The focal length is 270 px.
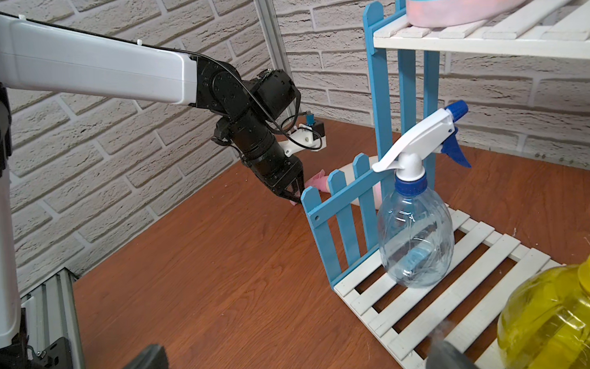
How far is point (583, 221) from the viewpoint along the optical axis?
1.166 feet

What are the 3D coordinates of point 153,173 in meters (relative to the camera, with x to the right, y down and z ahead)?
(-0.356, -0.023, 0.701)

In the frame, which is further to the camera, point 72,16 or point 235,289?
point 72,16

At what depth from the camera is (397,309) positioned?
1.075 ft

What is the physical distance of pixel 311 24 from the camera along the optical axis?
2.304ft

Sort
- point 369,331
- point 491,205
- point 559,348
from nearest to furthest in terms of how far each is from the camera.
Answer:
1. point 559,348
2. point 369,331
3. point 491,205

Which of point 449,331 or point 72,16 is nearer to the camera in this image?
point 449,331

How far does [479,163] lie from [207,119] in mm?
643

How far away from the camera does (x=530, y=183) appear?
1.401 feet

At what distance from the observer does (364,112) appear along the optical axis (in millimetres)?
722

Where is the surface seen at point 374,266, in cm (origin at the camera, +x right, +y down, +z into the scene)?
(11.3, 10.8, 37.8)

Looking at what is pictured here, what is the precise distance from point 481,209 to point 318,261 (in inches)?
10.44

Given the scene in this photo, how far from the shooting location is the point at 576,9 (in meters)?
0.162

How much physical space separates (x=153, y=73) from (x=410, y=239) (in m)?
0.339

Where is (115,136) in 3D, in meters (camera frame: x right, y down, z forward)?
(-0.401, -0.097, 0.628)

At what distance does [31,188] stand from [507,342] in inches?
31.20

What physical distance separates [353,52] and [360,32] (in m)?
0.045

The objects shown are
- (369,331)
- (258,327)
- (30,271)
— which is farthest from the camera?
(30,271)

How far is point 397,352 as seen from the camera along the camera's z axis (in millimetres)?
290

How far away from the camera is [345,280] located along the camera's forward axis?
0.376 metres

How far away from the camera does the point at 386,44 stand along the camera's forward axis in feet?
0.810

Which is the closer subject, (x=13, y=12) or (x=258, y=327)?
(x=258, y=327)

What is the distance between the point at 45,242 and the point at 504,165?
3.016ft
